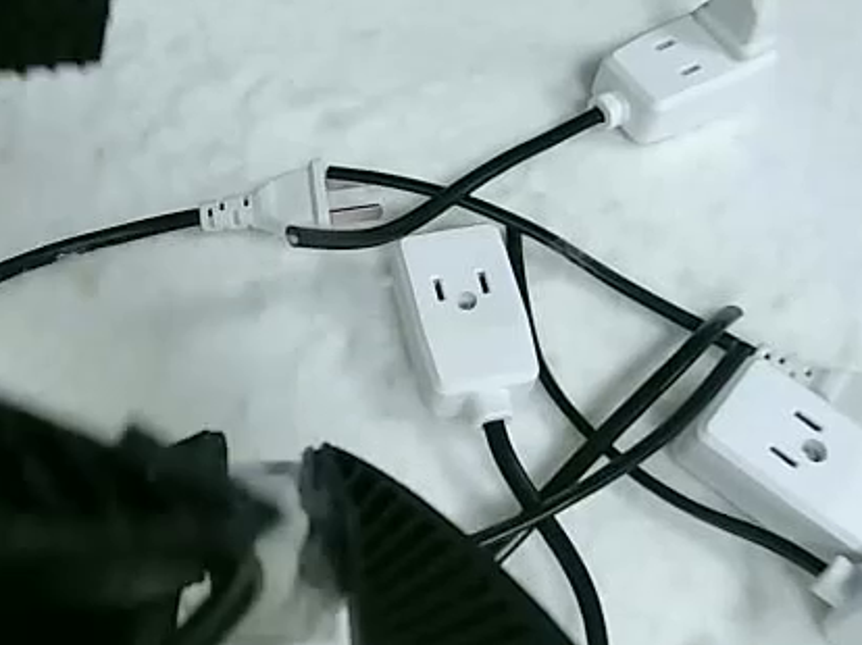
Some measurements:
the white plug at pixel <457, 294> long side:
5 centimetres
breadth of the white plug at pixel <457, 294>:
3 centimetres
the white outlet block at pixel <773, 446> to the white plug at pixel <457, 294> dist:
8 centimetres
